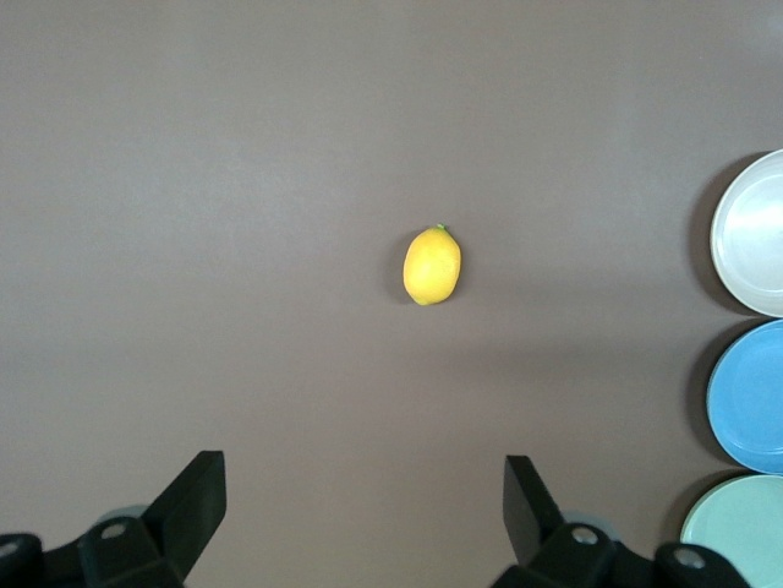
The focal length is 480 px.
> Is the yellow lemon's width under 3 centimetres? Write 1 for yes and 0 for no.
0
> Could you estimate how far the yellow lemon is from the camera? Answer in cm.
Maybe 51.6 centimetres.
